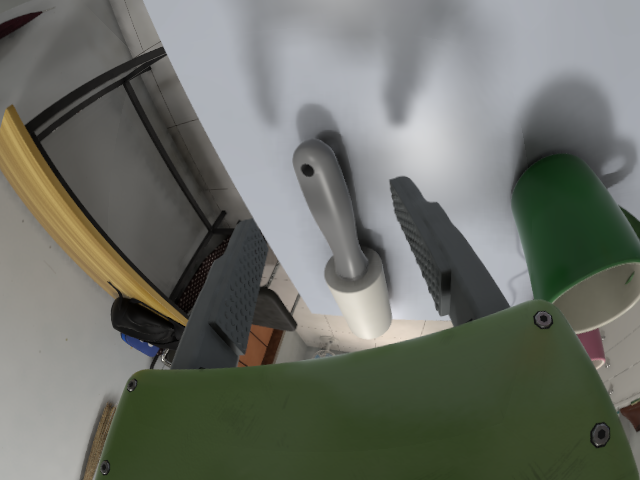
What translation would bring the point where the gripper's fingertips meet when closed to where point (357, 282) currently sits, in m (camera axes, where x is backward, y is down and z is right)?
(-0.075, 0.051, 0.029)

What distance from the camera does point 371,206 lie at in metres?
0.210

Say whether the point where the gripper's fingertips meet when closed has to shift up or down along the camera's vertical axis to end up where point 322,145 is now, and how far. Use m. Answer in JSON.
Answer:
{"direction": "up", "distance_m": 0.039}

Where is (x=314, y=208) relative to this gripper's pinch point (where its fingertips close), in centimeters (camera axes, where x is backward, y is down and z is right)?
(-3.2, -0.5, -0.6)

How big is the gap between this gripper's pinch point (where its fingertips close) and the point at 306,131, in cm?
6.5

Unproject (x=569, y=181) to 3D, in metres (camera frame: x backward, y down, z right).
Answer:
(-0.107, -0.034, 0.145)

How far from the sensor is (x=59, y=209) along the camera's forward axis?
0.394m

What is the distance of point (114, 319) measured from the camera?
69.1 centimetres

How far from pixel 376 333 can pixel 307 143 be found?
21.0 centimetres

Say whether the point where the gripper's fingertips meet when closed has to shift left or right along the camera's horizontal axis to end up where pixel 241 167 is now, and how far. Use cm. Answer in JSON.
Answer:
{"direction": "left", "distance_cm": 6.7}

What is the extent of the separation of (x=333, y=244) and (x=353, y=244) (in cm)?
1.5

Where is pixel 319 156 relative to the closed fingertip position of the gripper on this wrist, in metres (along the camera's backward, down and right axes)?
(-0.003, -0.031, -0.003)

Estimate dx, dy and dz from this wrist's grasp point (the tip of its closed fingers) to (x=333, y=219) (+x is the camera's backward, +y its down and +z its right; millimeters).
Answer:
(-33, 2, 7)

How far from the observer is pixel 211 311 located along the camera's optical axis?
0.289ft

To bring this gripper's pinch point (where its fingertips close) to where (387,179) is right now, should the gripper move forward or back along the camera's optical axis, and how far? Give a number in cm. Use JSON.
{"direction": "forward", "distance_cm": 4.2}

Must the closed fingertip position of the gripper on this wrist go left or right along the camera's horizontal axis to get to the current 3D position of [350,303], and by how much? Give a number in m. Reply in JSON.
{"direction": "right", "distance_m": 0.024}

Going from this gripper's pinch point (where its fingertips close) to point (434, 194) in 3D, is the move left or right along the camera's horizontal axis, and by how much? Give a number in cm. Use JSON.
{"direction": "right", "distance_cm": 8.2}

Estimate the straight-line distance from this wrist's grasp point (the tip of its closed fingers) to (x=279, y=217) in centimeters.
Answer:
10.8

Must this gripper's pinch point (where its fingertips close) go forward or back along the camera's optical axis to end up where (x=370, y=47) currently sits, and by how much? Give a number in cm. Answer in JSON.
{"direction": "back", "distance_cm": 2.4}

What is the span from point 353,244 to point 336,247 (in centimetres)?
1.3
